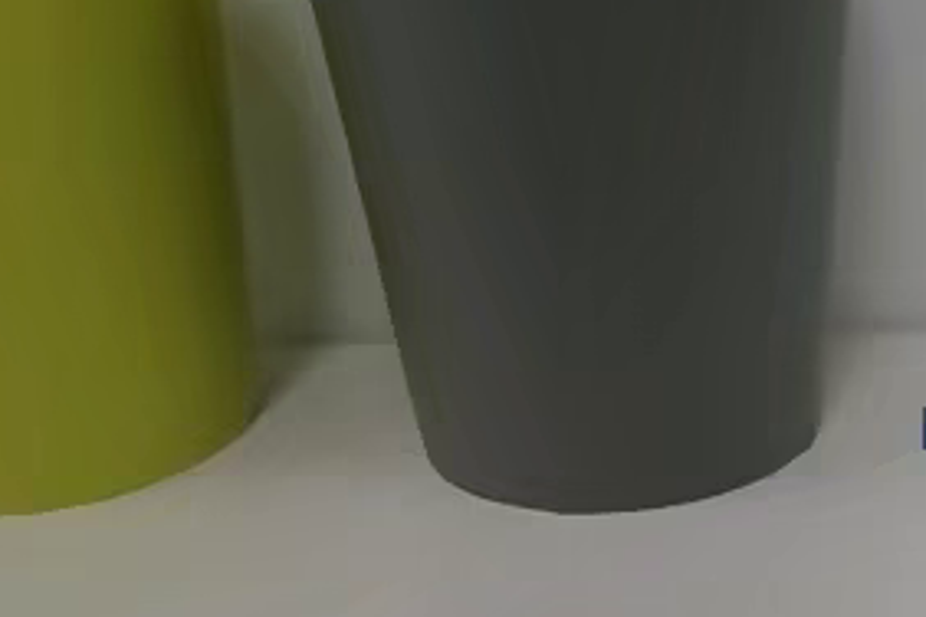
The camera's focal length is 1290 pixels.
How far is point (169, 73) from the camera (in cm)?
47.7
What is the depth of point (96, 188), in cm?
46.5
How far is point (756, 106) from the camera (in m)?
0.402
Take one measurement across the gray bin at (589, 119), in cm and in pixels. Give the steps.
Real size: about 16.4 cm
Edge pixels: (359, 180), (835, 124)
Apparent size = sqrt((835 - 359)^2 + (180 - 124)^2) = 479 px
